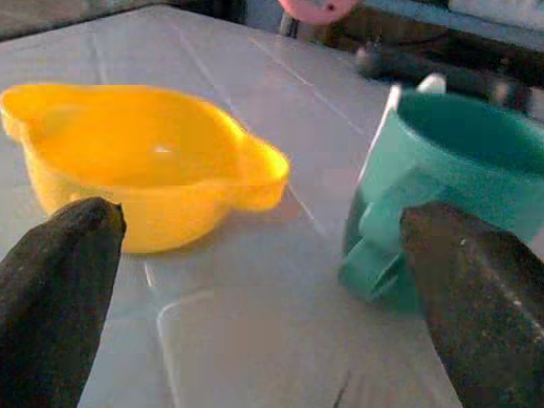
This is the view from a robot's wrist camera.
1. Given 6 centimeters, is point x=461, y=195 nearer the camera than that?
no
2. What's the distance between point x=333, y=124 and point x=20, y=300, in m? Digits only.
0.333
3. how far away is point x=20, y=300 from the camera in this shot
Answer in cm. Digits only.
5.8
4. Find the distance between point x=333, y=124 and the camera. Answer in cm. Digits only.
36.7
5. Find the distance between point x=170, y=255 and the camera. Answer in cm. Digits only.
19.6
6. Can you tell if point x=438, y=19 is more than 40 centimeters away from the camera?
yes
